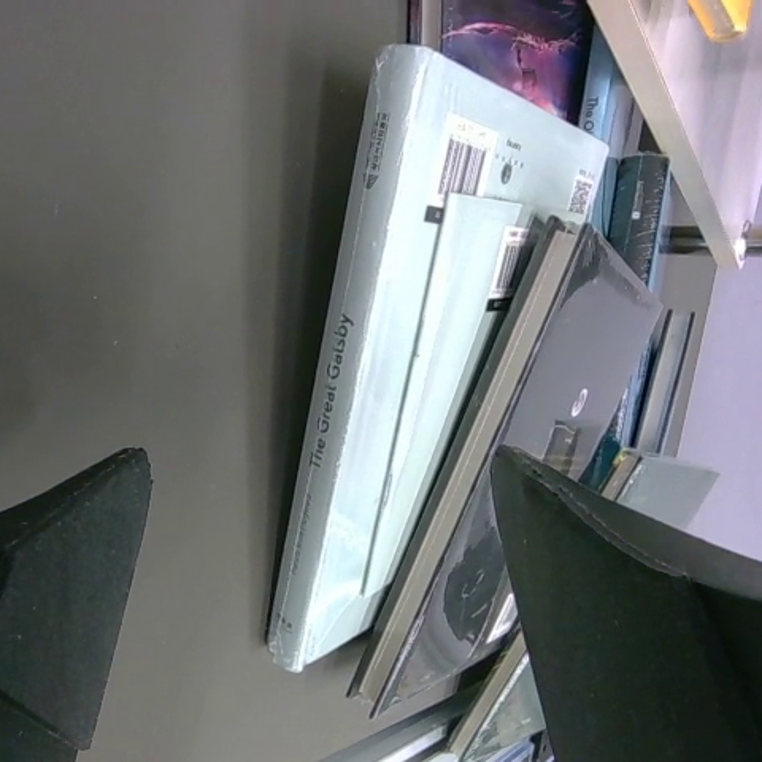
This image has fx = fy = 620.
Looking at the image, are the gripper's fingertips to the left or to the right of the white label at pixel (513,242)?
left
To keep away from the book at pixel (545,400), should the gripper head left or head right?
left
If the white label were slid to the book, which way would it move in the image, down or up?
down
Would going 7 centimetres forward take the gripper's fingertips beyond the white label? (yes/no)
No.
